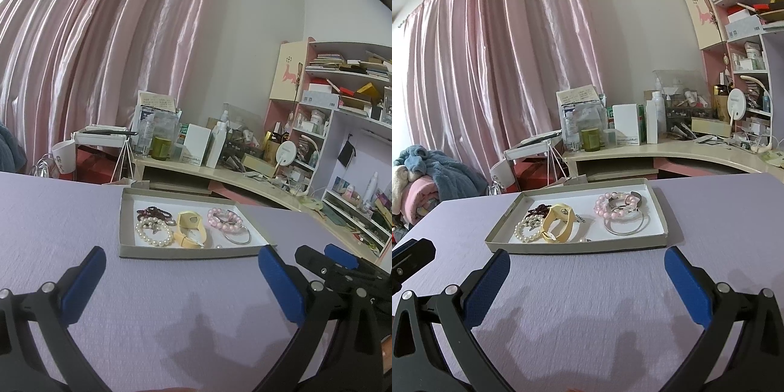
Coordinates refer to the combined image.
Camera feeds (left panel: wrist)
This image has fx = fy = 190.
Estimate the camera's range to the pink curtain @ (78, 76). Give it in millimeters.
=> 680 millimeters
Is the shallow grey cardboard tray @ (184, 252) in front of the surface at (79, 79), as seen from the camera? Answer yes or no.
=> Yes
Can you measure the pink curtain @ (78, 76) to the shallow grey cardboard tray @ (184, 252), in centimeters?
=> 102.7 centimeters
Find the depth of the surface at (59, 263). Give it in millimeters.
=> 184 millimeters
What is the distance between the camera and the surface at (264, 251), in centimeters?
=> 10.4 centimeters
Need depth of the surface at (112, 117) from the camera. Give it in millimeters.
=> 874 millimeters
